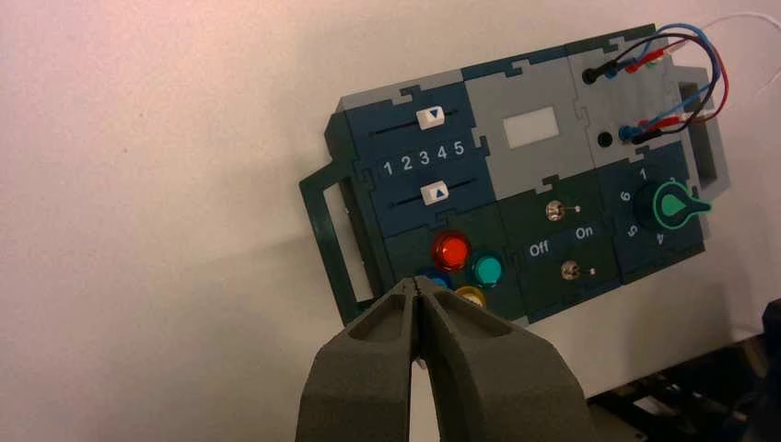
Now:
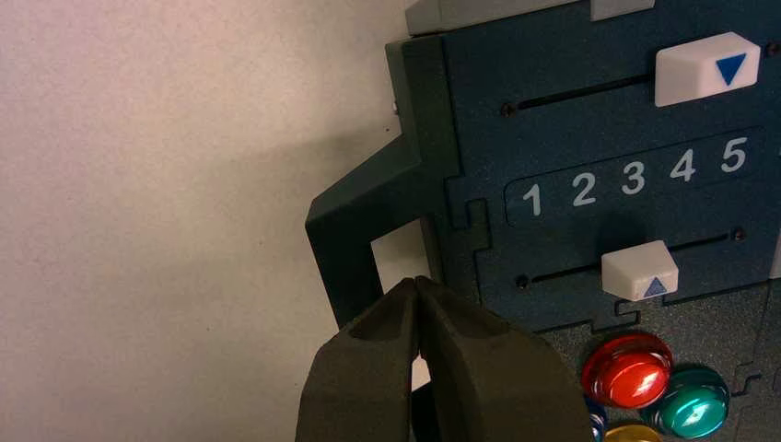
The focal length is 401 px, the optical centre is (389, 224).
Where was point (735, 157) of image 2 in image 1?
[459, 148]
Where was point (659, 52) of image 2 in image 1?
[416, 112]
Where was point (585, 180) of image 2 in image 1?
[406, 159]
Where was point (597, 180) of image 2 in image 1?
[410, 159]
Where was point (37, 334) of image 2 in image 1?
[111, 321]
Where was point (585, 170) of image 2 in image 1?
[405, 155]
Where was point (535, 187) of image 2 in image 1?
[387, 162]
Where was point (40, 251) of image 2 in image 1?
[130, 258]
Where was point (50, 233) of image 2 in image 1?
[140, 246]
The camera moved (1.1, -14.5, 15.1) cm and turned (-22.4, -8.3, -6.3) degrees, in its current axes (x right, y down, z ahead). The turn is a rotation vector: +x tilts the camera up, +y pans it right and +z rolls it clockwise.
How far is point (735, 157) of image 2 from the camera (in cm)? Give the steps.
In image 1: (459, 148)
Lens distortion: small
Without the rotation = (459, 148) rotated by (22.4, 8.3, 6.3) degrees = (559, -31)
Disparity in y = -31 - 157 = -188 px
Pixels from centre = -31 - 224 = -255 px
Depth = (focal length * move down - pixels from centre * move ahead) / disparity = (401 * (-14.5) - (-255) * 15.1) / (-188) = (-5814.5 - (-3850.5)) / (-188) = -1964 / (-188) = 10.4 cm
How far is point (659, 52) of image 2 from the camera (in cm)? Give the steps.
In image 1: (416, 112)
Lens distortion: small
Without the rotation = (416, 112) rotated by (22.4, 8.3, 6.3) degrees = (514, -87)
Disparity in x = 514 - 659 = -145 px
Pixels from centre = 514 - 389 = 125 px
Depth = (focal length * move right - pixels from centre * move ahead) / disparity = (401 * 1.1 - 125 * 15.1) / (-145) = (441.1 - 1887.5) / (-145) = -1446.4 / (-145) = 10.0 cm
